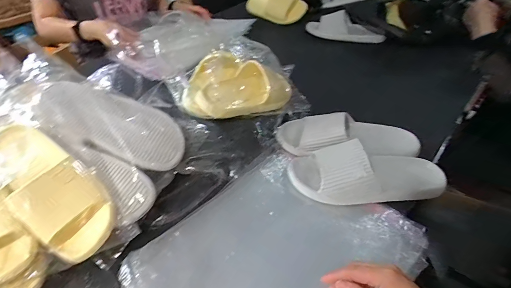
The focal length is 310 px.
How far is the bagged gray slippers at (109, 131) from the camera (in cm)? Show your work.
Opposite edges: (40, 95), (184, 153)
Real span across the view ~ 28.1 cm
Span in the image = sqrt((184 - 40)**2 + (153 - 95)**2) = 155 px
Depth = focal length * real span / span in the image = 310 * 28.1 / 155 = 56.2 cm
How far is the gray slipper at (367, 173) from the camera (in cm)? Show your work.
Opposite edges: (288, 177), (438, 166)
Real span across the view ~ 27.3 cm
Span in the image = sqrt((438 - 288)**2 + (177 - 166)**2) = 150 px
Depth = focal length * real span / span in the image = 310 * 27.3 / 150 = 56.4 cm
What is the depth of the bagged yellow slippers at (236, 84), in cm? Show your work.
Opposite edges: (184, 89), (291, 89)
Real span across the view ~ 22.1 cm
Span in the image = 291 - 184 = 107 px
Depth = focal length * real span / span in the image = 310 * 22.1 / 107 = 64.0 cm
